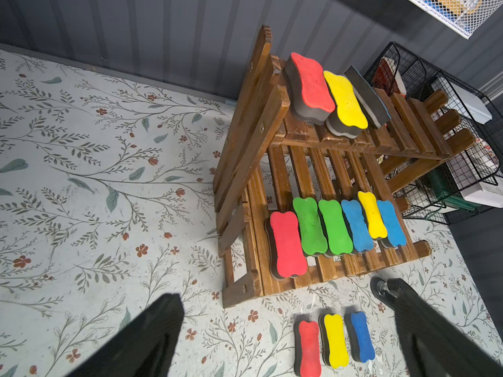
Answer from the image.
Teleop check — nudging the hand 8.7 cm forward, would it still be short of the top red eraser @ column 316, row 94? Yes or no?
yes
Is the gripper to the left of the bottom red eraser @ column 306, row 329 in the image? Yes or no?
yes
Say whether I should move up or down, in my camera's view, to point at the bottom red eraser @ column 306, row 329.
down
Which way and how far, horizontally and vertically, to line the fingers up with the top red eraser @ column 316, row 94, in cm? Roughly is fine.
3 cm right, 6 cm up
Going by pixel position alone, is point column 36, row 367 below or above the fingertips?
below
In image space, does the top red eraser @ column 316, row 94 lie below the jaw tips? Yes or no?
no
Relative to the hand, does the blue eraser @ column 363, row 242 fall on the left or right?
right
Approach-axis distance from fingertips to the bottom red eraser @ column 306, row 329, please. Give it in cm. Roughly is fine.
16 cm
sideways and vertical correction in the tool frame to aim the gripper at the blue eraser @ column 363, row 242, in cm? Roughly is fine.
11 cm right, 12 cm down
